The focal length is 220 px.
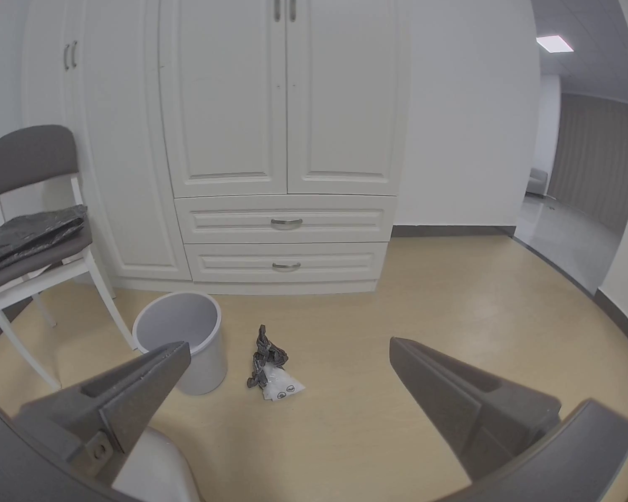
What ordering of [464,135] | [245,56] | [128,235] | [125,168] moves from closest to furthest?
1. [245,56]
2. [125,168]
3. [128,235]
4. [464,135]

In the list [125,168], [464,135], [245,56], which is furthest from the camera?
[464,135]

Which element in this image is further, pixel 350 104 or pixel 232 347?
pixel 232 347

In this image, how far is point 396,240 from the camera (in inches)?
57.77

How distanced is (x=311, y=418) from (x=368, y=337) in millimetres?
354

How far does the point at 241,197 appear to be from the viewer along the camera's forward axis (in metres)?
0.681

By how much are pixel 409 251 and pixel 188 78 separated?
1401 millimetres

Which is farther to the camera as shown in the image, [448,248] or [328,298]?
[448,248]

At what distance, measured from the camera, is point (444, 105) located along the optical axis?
108.2 cm

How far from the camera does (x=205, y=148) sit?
0.582 m

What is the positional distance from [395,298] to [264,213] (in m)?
0.679

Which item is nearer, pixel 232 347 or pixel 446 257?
pixel 232 347

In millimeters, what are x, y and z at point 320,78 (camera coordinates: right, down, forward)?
(33, -503, 530)

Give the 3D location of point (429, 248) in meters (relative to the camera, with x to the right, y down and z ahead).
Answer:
(0.775, -0.009, 1.391)

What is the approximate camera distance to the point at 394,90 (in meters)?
0.569

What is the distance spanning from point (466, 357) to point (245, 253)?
0.914 meters

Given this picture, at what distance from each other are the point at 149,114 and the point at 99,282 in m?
0.544

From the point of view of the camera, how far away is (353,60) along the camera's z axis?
51.1 centimetres

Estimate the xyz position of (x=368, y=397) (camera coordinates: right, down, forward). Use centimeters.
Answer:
(16.9, 42.5, 56.9)

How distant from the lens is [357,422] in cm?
50.2

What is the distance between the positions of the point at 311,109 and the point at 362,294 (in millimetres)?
768

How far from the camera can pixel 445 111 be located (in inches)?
43.32

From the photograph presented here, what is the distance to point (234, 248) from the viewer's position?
776 millimetres
